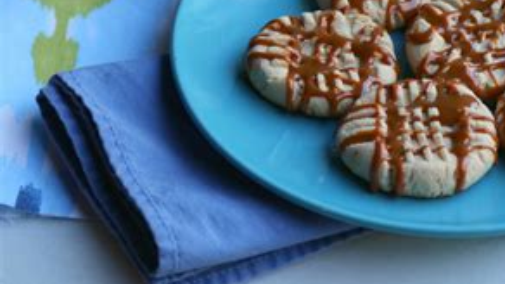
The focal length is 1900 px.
1. The cookie seen at (419, 139) less wide than 40 mm? (Y/N)
N
